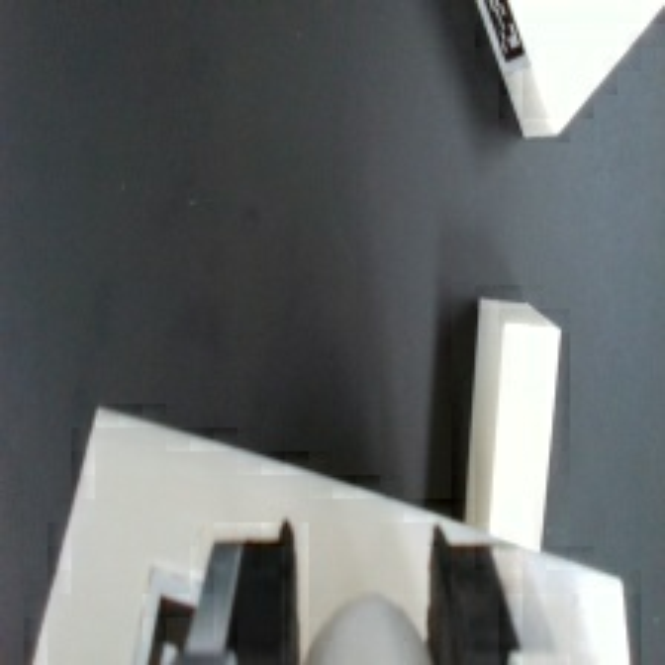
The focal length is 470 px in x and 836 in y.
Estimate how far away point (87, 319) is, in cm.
20.0
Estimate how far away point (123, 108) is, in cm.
19.0
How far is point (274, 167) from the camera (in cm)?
19.3
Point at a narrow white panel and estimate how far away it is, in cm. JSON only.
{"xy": [521, 417], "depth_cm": 17.4}
